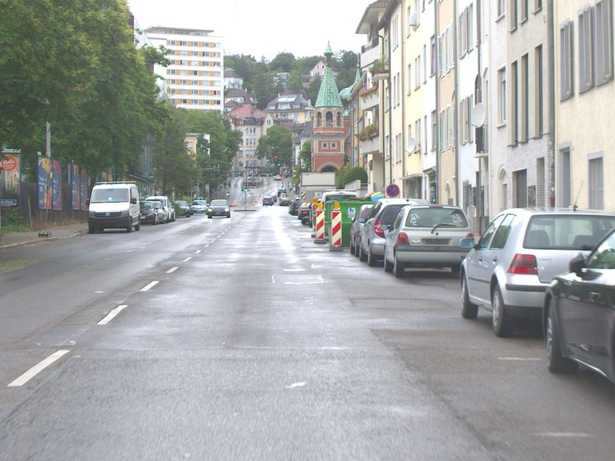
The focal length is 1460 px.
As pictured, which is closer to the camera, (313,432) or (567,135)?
(313,432)

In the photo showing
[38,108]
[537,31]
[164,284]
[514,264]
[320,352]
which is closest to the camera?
[320,352]

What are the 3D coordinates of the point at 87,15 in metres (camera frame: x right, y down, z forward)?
(-5.96, -5.82, 39.41)

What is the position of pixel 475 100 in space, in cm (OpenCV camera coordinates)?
(640, -494, 5586)

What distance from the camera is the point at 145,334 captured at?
1585cm

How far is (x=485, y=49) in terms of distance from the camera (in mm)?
52999

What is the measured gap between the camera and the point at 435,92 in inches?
2739

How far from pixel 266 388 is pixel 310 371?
1.04 meters

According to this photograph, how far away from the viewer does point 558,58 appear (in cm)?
3685

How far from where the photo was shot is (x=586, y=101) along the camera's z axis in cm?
3453

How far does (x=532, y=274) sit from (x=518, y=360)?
197cm

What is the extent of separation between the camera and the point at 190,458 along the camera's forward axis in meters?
8.47

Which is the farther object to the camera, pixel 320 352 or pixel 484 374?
pixel 320 352

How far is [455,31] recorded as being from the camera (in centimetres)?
6181

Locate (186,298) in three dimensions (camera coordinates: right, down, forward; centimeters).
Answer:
(-175, 98, 2103)

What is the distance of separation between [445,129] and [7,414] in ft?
186

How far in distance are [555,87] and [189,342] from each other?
2355 centimetres

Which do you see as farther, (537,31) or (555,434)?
(537,31)

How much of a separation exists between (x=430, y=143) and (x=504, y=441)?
62986 mm

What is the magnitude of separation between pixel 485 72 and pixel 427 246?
25.9m

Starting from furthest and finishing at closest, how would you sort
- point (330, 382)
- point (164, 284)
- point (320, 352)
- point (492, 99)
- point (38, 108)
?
point (38, 108), point (492, 99), point (164, 284), point (320, 352), point (330, 382)

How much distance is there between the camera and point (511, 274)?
1566 centimetres

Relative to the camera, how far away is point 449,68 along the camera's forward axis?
64.4 m
